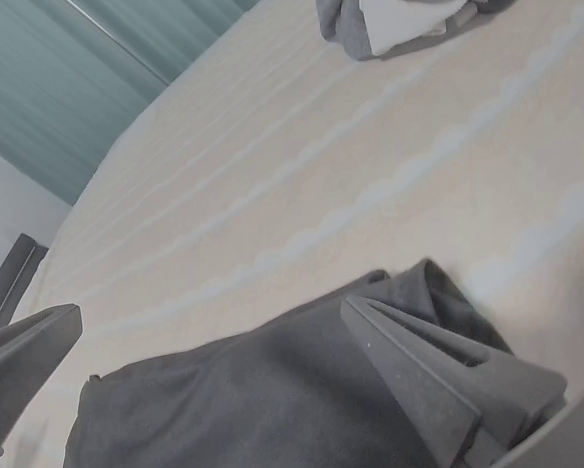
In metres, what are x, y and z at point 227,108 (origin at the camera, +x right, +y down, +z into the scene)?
(-0.096, -0.200, 0.414)

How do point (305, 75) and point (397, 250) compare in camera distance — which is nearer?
point (397, 250)

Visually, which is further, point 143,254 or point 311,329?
point 143,254

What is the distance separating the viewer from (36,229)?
67.79 inches

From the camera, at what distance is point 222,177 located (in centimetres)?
30.9

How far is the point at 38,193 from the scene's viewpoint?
1.778 m

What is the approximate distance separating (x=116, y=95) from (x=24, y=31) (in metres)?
0.737

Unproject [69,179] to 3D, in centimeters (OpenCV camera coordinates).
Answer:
(-178.8, -37.3, 179.3)

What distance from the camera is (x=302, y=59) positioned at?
33.6 centimetres

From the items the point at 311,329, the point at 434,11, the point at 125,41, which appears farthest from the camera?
the point at 125,41

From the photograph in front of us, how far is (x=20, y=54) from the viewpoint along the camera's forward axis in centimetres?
94.1

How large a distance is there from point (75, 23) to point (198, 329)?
173.3 centimetres

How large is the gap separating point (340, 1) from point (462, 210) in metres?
0.269

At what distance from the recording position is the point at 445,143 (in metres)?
0.165

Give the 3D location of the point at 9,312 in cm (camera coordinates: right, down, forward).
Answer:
(-195.1, 72.5, 140.5)

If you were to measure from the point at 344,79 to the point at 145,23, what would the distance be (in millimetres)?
1423

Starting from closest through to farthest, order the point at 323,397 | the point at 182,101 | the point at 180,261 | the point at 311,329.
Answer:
the point at 323,397
the point at 311,329
the point at 180,261
the point at 182,101

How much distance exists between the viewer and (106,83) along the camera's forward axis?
4.108 feet

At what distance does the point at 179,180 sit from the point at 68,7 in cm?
152.3

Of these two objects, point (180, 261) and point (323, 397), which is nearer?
point (323, 397)

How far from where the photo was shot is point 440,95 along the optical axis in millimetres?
181

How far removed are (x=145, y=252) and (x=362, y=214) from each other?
0.895ft

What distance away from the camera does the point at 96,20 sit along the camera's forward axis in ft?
3.104
